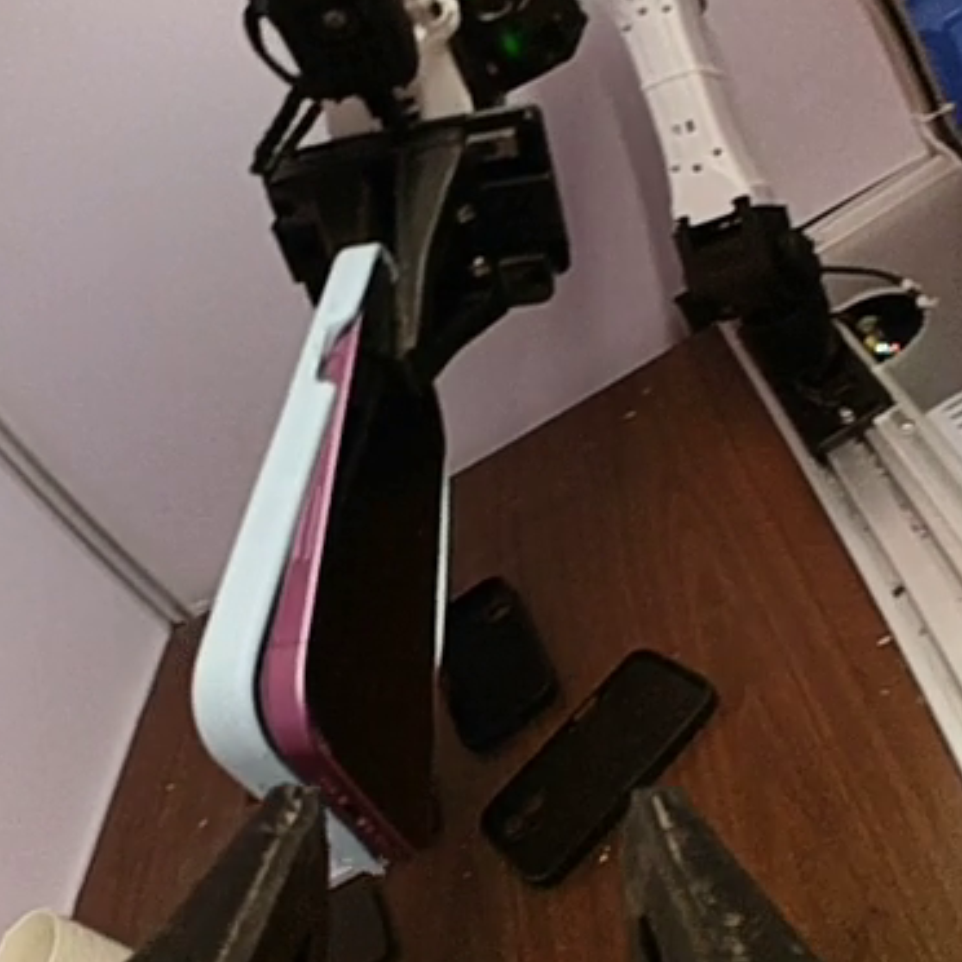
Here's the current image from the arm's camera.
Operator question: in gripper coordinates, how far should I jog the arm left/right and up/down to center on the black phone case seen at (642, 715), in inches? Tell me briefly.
It's 3.8 inches to the right and 11.2 inches down.

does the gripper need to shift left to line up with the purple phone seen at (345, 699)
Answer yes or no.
yes

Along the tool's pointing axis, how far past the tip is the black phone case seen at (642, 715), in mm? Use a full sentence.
Depth-wise, along the approach, the black phone case seen at (642, 715) lies in front of the fingers by 289 millimeters.

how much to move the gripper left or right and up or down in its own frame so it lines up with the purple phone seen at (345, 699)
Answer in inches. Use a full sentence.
It's 0.9 inches to the left and 1.0 inches down in the gripper's frame.

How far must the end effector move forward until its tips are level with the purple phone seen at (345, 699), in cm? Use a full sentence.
The fingertips would draw level with the purple phone seen at (345, 699) after a forward move of 4.6 centimeters.

